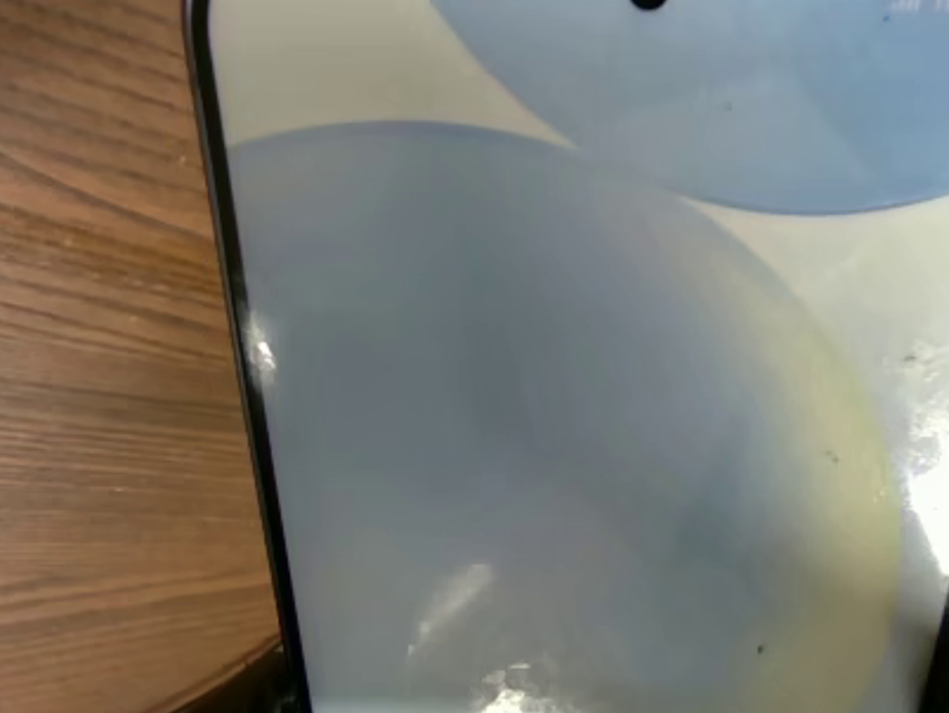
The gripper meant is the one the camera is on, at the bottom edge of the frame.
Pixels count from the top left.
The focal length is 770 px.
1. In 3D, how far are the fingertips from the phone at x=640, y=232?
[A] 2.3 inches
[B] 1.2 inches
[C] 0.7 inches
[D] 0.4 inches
A
